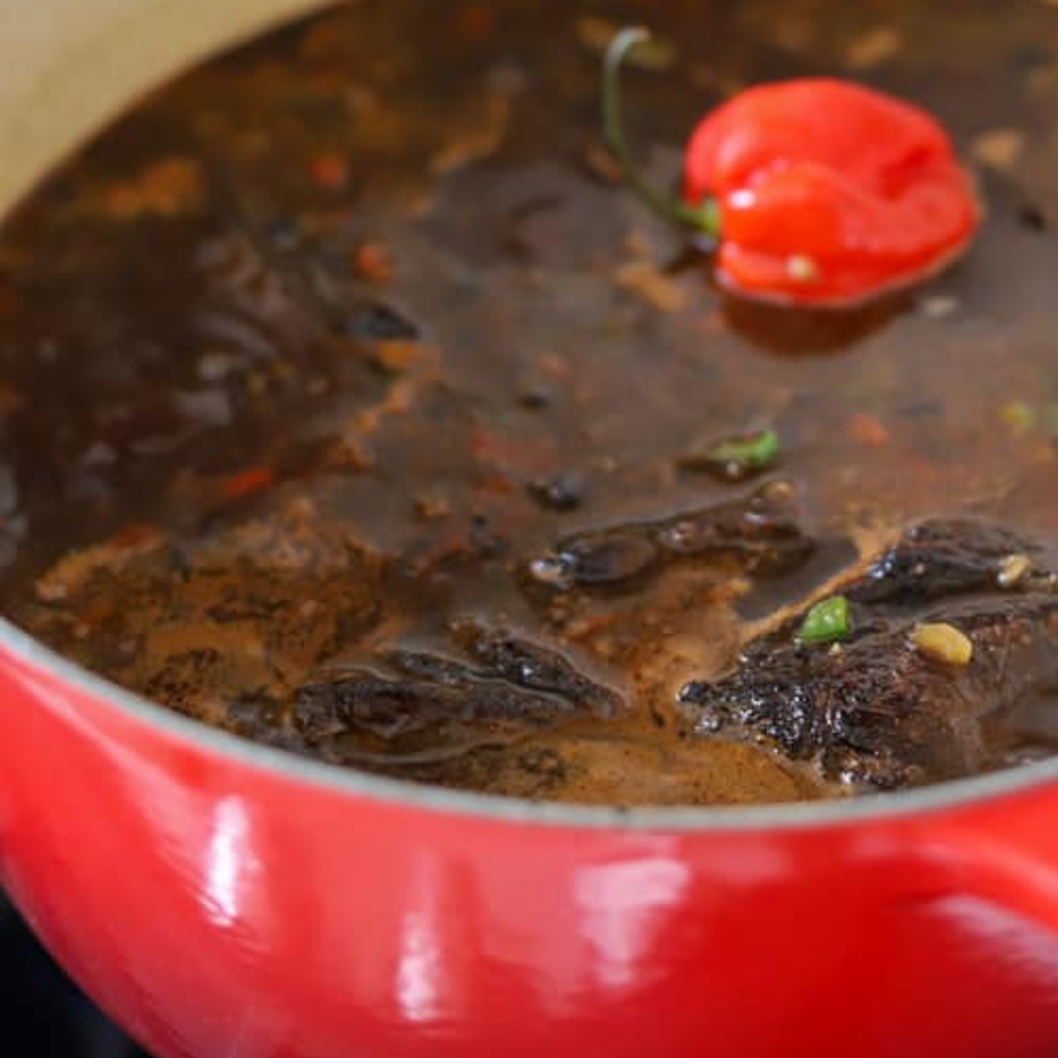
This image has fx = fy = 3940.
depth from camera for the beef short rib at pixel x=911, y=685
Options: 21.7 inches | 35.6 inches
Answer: 21.7 inches
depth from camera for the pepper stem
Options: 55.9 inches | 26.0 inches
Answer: 26.0 inches
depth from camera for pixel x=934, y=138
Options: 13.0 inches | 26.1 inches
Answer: 26.1 inches
